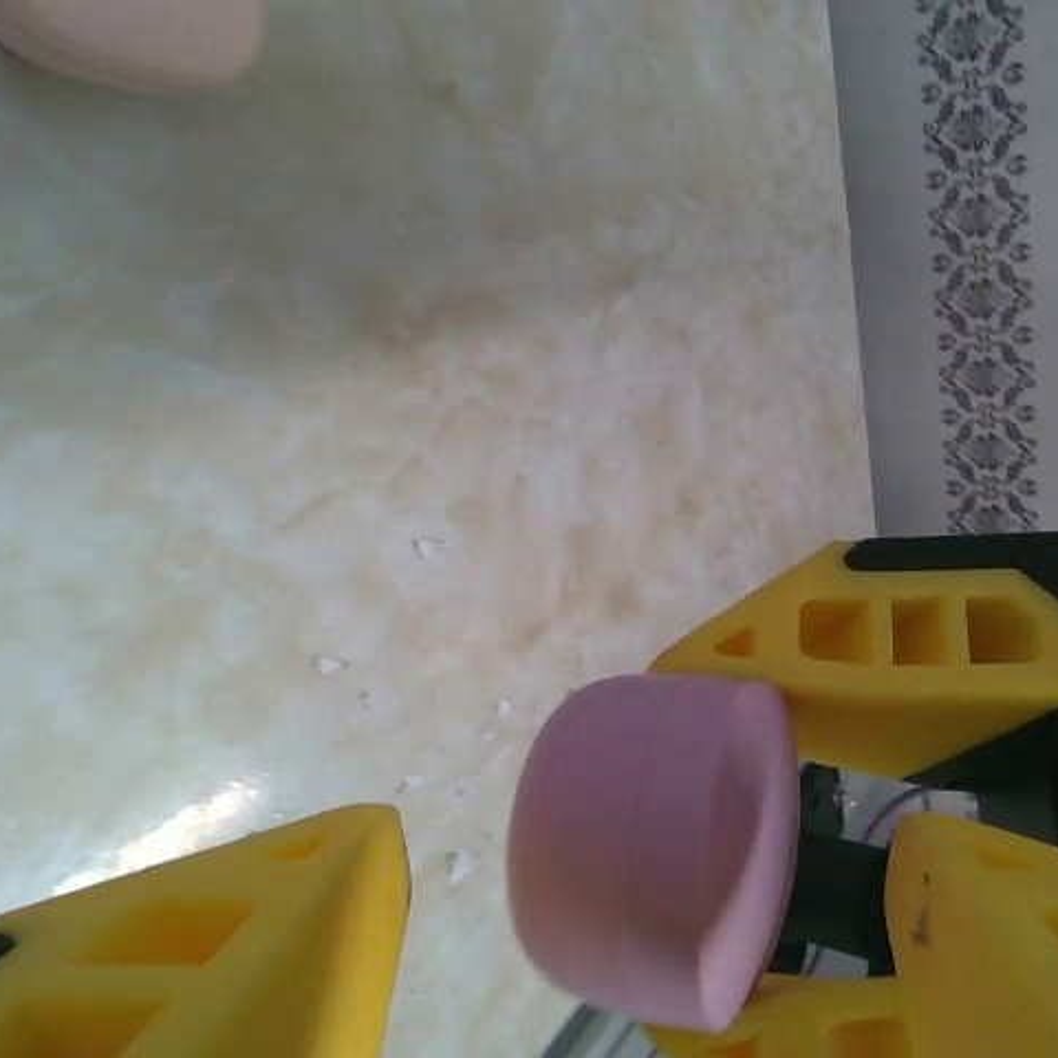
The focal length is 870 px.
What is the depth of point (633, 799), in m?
0.095
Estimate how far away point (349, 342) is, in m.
0.263
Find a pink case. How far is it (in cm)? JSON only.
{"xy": [653, 825], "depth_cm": 9.4}
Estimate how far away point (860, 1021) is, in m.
0.108
